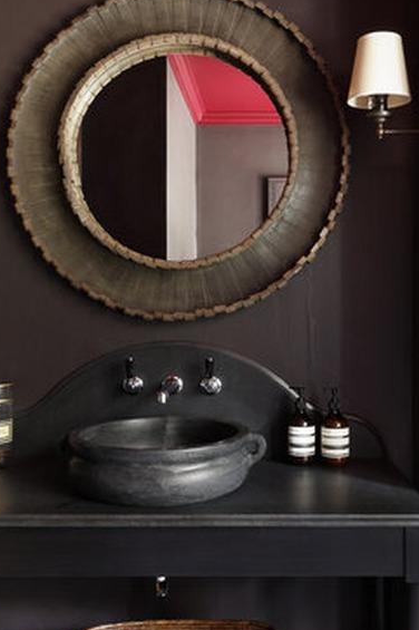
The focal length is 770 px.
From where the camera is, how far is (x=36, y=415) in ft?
7.78

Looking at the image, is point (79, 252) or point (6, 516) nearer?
point (6, 516)

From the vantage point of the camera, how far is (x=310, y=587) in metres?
2.40

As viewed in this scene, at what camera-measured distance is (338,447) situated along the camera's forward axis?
2.16m

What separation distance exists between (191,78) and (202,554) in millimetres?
1386

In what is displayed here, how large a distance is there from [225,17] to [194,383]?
111 cm

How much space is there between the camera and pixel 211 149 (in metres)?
2.32

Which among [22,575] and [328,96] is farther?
[328,96]

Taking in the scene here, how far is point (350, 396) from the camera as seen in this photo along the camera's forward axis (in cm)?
236

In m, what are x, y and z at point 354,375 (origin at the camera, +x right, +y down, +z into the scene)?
(0.45, 0.18, 2.36)

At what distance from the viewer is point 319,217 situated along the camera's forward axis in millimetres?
2318

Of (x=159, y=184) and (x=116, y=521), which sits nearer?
(x=116, y=521)

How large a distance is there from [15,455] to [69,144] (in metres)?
0.95

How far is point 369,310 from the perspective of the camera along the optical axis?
7.70 ft

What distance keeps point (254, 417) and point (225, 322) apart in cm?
30

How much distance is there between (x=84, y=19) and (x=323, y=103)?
0.77 metres

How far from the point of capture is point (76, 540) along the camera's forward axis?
1814 mm

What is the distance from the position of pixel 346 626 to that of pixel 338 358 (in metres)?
0.83

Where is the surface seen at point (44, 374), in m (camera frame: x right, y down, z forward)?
(-0.51, 0.18, 2.43)

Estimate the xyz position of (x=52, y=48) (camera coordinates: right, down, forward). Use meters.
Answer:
(-0.47, -0.81, 2.34)

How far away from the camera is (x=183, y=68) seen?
234 centimetres
